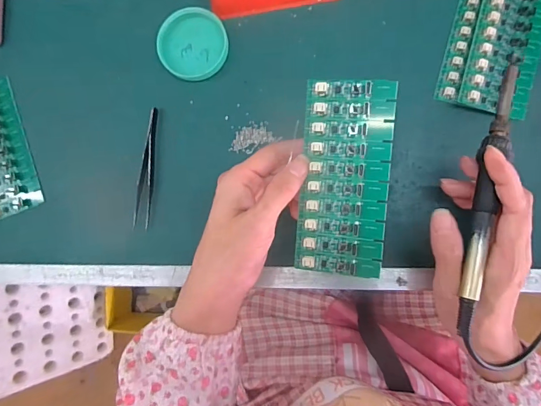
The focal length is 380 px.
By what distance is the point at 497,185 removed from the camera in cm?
25.4

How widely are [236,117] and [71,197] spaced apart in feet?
0.595

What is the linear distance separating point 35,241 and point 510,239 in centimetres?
41.5

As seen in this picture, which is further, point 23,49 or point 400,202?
point 23,49

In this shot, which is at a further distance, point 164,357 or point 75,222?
point 75,222

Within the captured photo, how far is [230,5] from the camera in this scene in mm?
350

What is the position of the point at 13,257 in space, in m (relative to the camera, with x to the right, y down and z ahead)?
(-0.253, 0.053, 0.390)

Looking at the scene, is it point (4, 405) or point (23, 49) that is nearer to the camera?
point (23, 49)

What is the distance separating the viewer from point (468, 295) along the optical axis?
25.9 cm

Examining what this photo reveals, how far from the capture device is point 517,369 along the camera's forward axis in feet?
0.945

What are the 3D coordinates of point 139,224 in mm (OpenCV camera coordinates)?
(-124, 20, 370)

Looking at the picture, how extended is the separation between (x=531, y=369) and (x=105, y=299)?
3.154 ft

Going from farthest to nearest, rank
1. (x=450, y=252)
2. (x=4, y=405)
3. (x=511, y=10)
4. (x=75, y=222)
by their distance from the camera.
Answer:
(x=4, y=405) > (x=75, y=222) > (x=511, y=10) > (x=450, y=252)

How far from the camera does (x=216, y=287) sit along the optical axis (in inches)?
10.56

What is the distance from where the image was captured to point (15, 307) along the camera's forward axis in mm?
870

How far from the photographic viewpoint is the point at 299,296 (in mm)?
485

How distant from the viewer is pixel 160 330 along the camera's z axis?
29.0 centimetres

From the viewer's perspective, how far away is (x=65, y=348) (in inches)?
37.68

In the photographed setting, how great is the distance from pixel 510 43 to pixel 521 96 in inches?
1.81

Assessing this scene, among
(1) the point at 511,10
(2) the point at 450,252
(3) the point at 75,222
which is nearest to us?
(2) the point at 450,252

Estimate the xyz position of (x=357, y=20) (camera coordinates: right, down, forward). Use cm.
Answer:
(8.2, -17.0, 35.4)

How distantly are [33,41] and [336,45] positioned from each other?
30.9 centimetres

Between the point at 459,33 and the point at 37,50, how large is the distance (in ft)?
1.352
